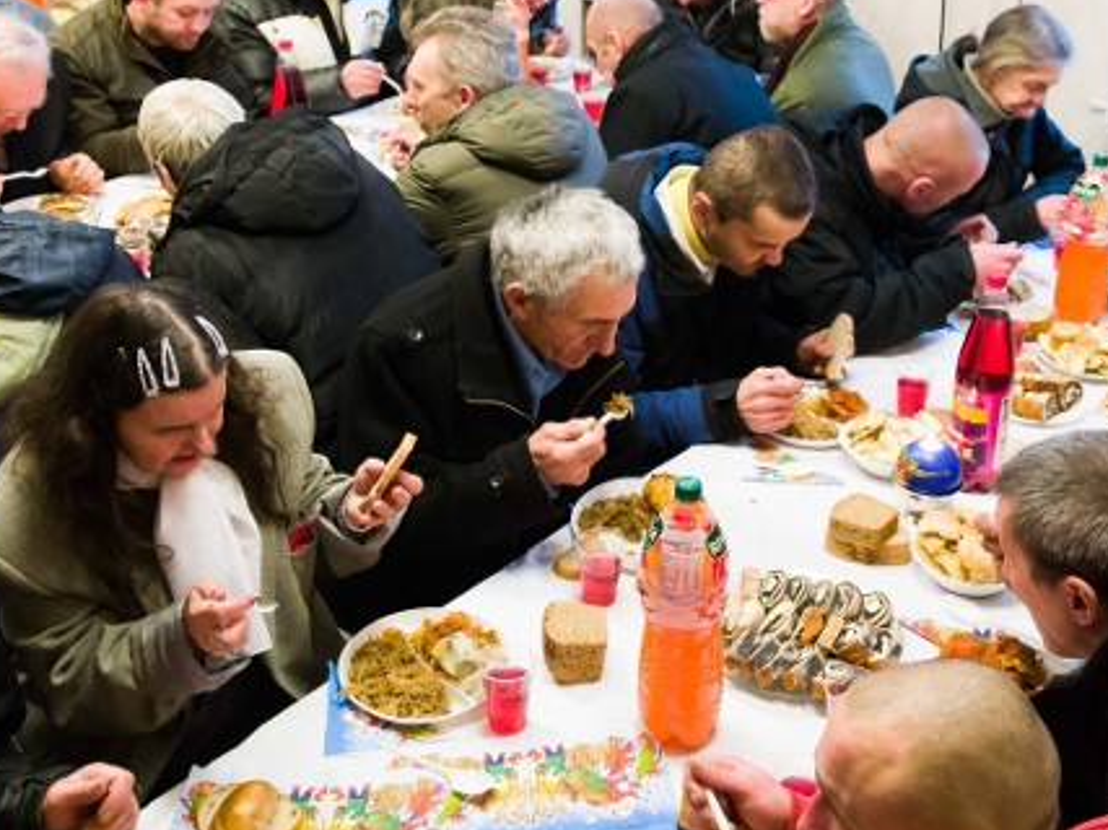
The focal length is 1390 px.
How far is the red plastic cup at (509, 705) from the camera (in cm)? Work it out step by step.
Endpoints: (506, 665), (506, 737)
Physical size ~ 11.4 cm
Size in pixels = 737 - 665 = 72 px
Distance = focal length * physical size / size in pixels = 1390 * 11.4 / 72 = 220.1 cm
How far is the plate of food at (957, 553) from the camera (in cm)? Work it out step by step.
Endpoints: (913, 559), (999, 560)
Physical size ~ 16.2 cm
Size in pixels = sqrt((999 - 913)**2 + (560 - 559)**2) = 86 px
Distance = focal length * physical size / size in pixels = 1390 * 16.2 / 86 = 261.8 cm
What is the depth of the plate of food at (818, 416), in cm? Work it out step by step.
Endpoints: (778, 434), (869, 405)
Physical size ~ 21.8 cm
Size in pixels = sqrt((869 - 778)**2 + (434 - 405)**2) = 96 px
Distance = focal length * physical size / size in pixels = 1390 * 21.8 / 96 = 315.6 cm
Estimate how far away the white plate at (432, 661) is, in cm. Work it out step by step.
Endpoints: (336, 665), (505, 664)
Physical size ~ 28.4 cm
Size in pixels = sqrt((505 - 336)**2 + (665 - 664)**2) = 169 px
Distance = focal length * physical size / size in pixels = 1390 * 28.4 / 169 = 233.6 cm
